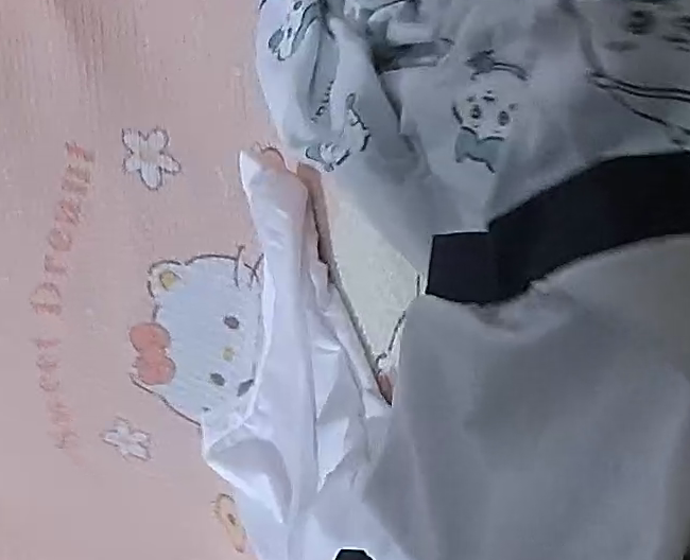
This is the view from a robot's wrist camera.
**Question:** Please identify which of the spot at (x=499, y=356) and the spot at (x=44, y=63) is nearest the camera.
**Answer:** The spot at (x=499, y=356).

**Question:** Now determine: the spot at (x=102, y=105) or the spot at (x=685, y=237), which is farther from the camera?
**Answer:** The spot at (x=102, y=105).

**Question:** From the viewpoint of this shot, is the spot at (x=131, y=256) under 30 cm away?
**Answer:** No.

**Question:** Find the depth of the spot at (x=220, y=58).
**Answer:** 47.5 cm.

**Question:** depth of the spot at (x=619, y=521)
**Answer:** 8.7 cm.

